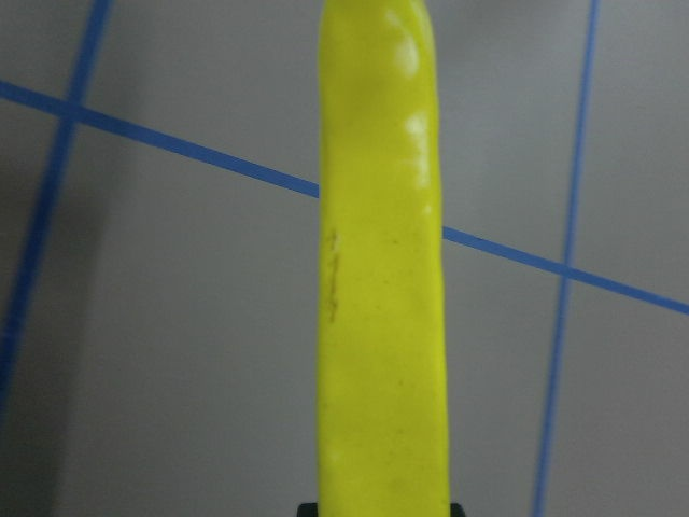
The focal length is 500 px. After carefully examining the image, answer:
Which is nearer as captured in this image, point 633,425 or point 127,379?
point 127,379

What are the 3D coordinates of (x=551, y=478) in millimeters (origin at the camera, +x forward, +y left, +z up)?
(441, -183, -193)

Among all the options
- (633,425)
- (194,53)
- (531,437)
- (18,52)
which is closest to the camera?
(18,52)

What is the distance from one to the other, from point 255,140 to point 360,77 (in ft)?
0.768

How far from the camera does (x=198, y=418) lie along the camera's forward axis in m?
0.326

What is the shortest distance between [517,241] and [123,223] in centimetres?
31.7

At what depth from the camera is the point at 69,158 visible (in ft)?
0.996

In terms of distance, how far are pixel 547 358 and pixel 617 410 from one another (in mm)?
103

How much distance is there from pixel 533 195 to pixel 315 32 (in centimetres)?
23.4

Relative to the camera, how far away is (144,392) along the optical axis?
12.39 inches

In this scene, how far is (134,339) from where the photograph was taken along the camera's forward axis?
31.4 cm

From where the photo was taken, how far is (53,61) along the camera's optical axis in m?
0.302

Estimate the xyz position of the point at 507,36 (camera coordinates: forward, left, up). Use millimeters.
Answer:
(447, -146, 201)

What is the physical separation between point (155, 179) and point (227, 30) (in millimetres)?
117

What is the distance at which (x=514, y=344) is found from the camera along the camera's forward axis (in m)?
0.432

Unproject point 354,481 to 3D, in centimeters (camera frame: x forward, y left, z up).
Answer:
(12.4, -0.3, -5.5)

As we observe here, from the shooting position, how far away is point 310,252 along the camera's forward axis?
36.3 cm

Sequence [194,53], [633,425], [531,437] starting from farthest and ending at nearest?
[633,425] > [531,437] > [194,53]

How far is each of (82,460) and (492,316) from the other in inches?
12.52

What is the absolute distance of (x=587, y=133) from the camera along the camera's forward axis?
1.574 ft

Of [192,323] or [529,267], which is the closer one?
[192,323]

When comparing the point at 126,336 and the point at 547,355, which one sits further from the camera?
the point at 547,355

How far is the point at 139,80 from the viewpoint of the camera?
32.2 cm
